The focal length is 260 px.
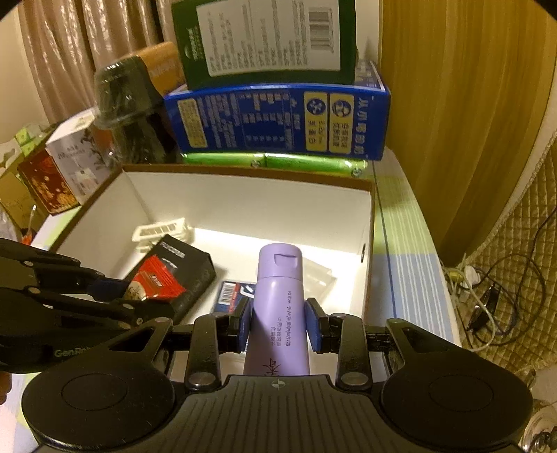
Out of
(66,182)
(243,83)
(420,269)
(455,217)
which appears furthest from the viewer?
(455,217)

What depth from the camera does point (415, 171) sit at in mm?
530

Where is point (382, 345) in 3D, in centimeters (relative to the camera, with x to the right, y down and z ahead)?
(3.8, 3.7, 8.3)

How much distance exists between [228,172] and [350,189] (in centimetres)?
13.1

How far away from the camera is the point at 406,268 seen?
11.85 inches

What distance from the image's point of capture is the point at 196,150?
1.109ft

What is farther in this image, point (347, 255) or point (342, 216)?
point (347, 255)

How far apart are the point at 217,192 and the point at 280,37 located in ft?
0.64

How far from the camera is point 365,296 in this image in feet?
0.55

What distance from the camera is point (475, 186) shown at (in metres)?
0.54

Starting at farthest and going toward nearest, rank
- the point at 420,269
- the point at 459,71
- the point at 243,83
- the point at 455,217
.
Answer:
the point at 455,217
the point at 459,71
the point at 420,269
the point at 243,83

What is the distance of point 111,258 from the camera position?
323 millimetres

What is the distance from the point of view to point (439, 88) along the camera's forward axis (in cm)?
37.1

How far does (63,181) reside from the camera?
395 mm

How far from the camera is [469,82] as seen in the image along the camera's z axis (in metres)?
0.34

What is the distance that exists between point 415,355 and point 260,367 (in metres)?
0.07

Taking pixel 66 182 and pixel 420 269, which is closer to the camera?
pixel 420 269

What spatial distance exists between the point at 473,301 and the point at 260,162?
65.0 centimetres

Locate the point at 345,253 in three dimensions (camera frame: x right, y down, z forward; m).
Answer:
(0.086, 0.015, 0.320)

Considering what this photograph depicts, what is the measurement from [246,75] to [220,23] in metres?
0.07

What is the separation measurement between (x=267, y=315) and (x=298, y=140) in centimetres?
23.4

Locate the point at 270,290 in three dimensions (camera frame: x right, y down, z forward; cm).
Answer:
(-0.4, 2.5, 13.1)

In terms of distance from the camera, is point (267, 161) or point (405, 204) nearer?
point (267, 161)
